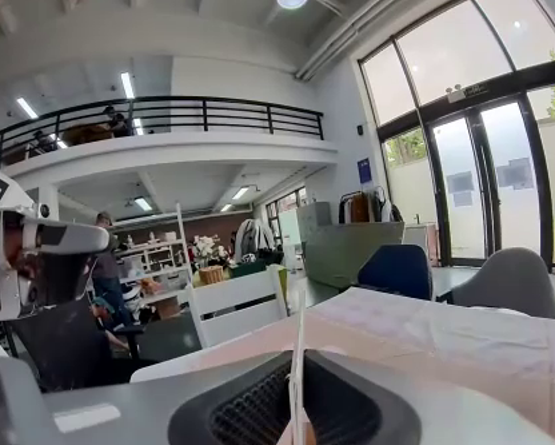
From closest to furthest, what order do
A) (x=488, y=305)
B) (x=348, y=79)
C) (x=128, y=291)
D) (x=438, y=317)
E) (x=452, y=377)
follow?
(x=452, y=377) → (x=438, y=317) → (x=488, y=305) → (x=128, y=291) → (x=348, y=79)

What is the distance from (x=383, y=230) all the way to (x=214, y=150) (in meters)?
2.914

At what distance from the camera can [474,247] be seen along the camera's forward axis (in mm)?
2236

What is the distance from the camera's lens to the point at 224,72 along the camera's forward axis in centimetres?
390.4

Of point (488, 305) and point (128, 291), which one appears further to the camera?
point (128, 291)

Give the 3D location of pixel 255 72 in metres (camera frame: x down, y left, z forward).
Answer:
(-3.381, 0.566, 4.170)

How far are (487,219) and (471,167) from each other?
0.820 meters

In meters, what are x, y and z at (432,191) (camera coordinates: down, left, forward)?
(-0.597, -2.557, 2.808)

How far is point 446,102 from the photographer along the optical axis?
2.346 m

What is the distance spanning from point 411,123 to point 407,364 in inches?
157.03

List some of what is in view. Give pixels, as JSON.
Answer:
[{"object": "thin white card", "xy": [299, 396]}]

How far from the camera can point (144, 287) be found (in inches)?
121.12

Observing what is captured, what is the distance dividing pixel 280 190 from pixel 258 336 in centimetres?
611.4

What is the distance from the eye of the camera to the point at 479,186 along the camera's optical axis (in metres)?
2.125

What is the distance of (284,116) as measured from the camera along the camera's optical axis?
13.962 ft

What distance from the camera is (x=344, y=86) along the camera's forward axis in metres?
3.876

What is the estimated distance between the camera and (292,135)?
4.277 metres

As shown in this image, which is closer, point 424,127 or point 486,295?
point 486,295
